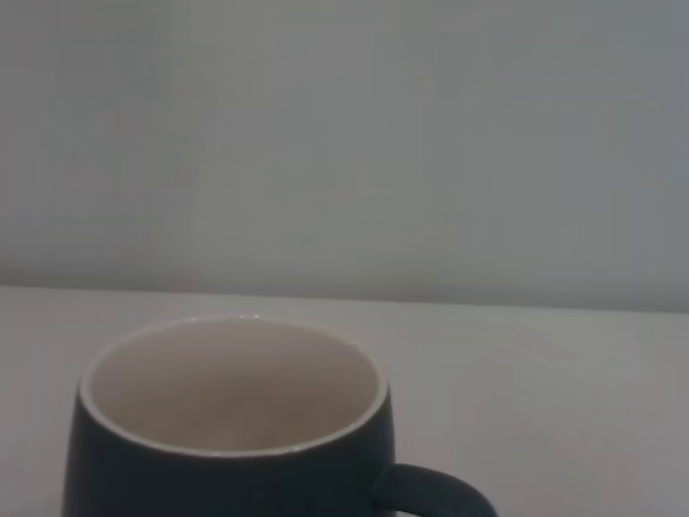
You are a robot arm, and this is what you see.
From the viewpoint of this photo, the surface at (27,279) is forty-eight centimetres away.
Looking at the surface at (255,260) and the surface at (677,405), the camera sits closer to the surface at (677,405).
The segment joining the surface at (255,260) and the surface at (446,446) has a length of twenty centimetres.
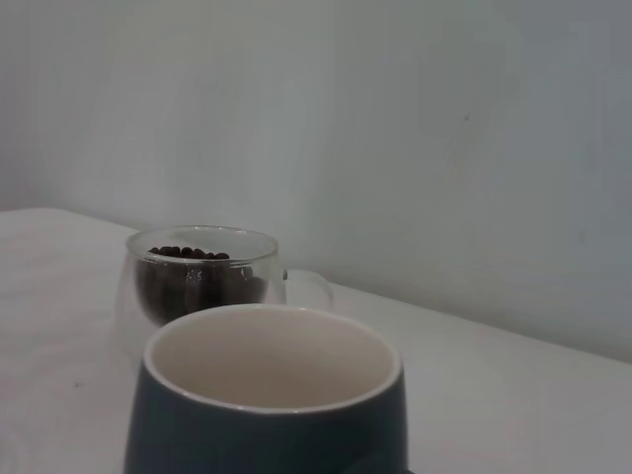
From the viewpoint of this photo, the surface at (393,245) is fifty centimetres away.
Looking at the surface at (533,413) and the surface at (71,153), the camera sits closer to the surface at (533,413).
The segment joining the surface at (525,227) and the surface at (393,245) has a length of ten centimetres.
